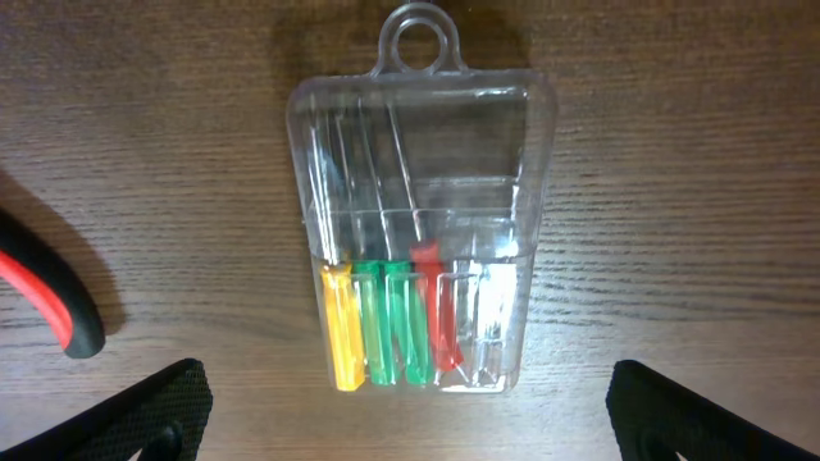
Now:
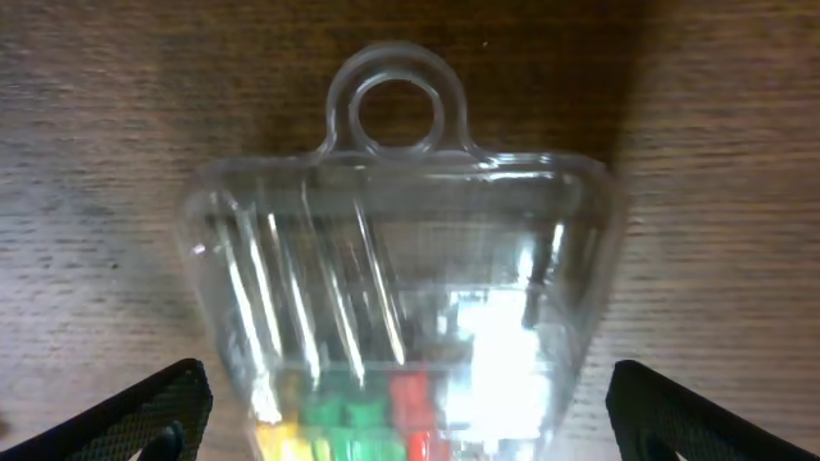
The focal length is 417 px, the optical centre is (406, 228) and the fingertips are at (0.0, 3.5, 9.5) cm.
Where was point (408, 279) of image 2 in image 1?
[422, 177]
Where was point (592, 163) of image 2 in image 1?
[543, 77]
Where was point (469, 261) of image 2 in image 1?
[463, 161]
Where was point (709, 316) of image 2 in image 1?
[640, 206]
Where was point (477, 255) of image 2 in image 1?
[471, 151]
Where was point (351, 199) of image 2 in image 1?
[389, 110]
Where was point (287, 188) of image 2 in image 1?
[349, 102]
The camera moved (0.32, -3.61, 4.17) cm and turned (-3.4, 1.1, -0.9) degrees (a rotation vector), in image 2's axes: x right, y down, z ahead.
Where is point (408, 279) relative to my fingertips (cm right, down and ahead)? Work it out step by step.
Same point in image 1: (422, 177)
Lens distortion: small
Corrected for the turn = (422, 177) rotated by (3.4, -1.1, 0.9) degrees = (415, 152)
Disparity in y = 152 - 279 = -127 px
Pixels from centre = 152 - 228 = -76 px
Depth = (focal length × move down - pixels from centre × move ahead) / disparity = (417 × (-3.61) - (-76) × 4.17) / (-127) = (-1505.37 - (-316.92)) / (-127) = -1188.45 / (-127) = 9.4 cm
Right of the camera = (x - centre x) × depth / focal length = (408 - 406) × 9.4 / 417 = 0.0 cm
Down from the camera = (y - centre y) × depth / focal length = (279 - 228) × 9.4 / 417 = 1.1 cm
Offset = (right, down, depth) - fingertips = (0.0, 1.1, 9.4) - (0.0, 3.5, 9.5) = (0.0, -2.4, -0.1) cm
Would the fingertips close on that exact spot? no
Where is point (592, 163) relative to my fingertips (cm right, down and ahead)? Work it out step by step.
Same point in image 1: (543, 77)
Lens distortion: small
Corrected for the turn = (543, 77) rotated by (3.4, -1.1, 0.9) degrees = (540, 52)
Disparity in y = 52 - 163 = -111 px
Pixels from centre = 52 - 228 = -176 px
Depth = (focal length × move down - pixels from centre × move ahead) / disparity = (417 × (-3.61) - (-176) × 4.17) / (-111) = (-1505.37 - (-733.92)) / (-111) = -771.45 / (-111) = 7.0 cm
Right of the camera = (x - centre x) × depth / focal length = (592 - 406) × 7.0 / 417 = 3.1 cm
Down from the camera = (y - centre y) × depth / focal length = (163 - 228) × 7.0 / 417 = -1.1 cm
Offset = (right, down, depth) - fingertips = (3.1, -1.1, 7.0) - (0.0, 3.5, 9.5) = (3.1, -4.6, -2.5) cm
Would the fingertips close on that exact spot? no
